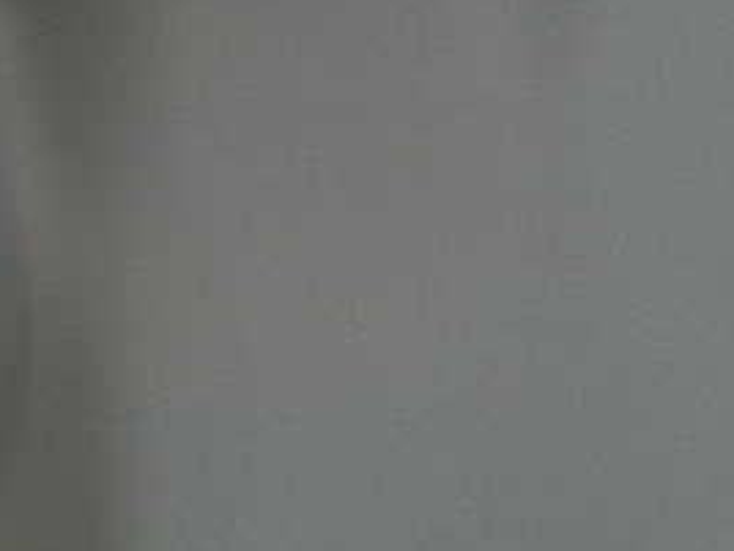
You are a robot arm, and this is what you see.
What is the Euclidean distance between the point at (31, 270) and the point at (102, 220) (meters)?
Answer:
0.025 meters
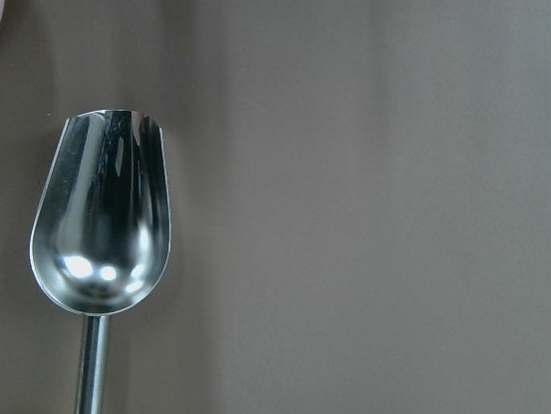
What is the Euclidean distance between the point at (47, 131) and the point at (417, 277) (meters)?
Answer:
0.308 meters
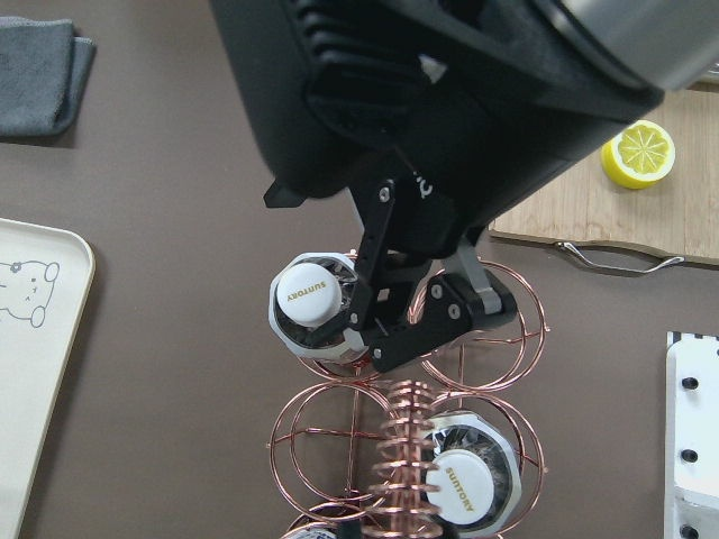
What is the Euclidean distance between the point at (74, 46) and the point at (38, 175) (meters)?
Answer:
0.135 meters
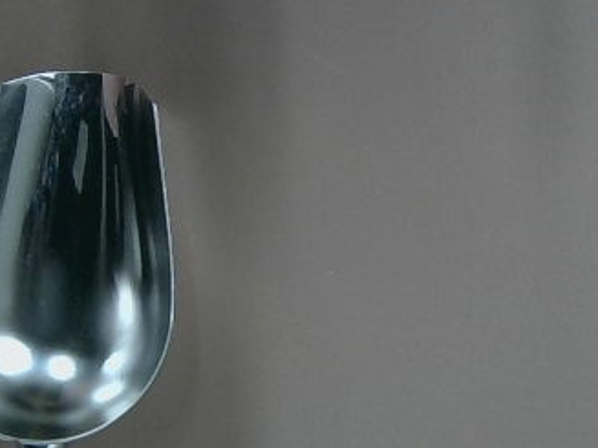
What is the Euclidean distance between the point at (70, 2) and the point at (330, 322) (meters)?
Answer:
0.173 meters
